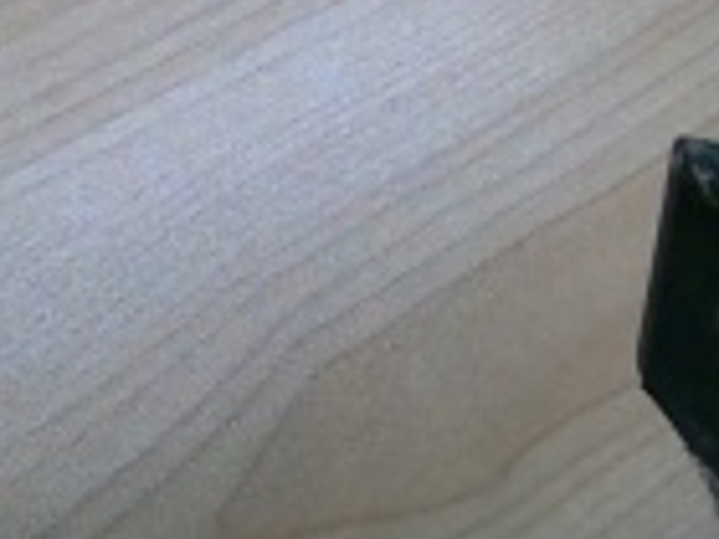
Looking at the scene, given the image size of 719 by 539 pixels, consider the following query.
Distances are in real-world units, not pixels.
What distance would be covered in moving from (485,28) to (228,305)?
0.06m

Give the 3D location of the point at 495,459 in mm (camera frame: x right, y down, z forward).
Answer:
(15, 22, 143)

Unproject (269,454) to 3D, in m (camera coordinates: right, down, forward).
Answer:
(-0.011, 0.022, 0.137)

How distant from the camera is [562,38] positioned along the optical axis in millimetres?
175

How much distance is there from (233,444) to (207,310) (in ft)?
0.06

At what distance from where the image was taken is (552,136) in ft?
0.55

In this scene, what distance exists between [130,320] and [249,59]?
4.5cm

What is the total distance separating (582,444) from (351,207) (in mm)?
40

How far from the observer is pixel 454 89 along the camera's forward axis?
16.7 centimetres

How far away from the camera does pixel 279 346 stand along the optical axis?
0.14m

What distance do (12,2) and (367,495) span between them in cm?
8.5

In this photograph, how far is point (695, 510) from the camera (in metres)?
0.15

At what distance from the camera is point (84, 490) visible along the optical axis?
0.423 ft

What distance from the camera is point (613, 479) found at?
0.478 feet

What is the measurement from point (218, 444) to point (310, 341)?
0.02 m

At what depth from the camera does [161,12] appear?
0.530 feet

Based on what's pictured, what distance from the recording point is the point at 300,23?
0.17 metres

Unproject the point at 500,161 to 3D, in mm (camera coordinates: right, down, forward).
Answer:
(19, -15, 163)
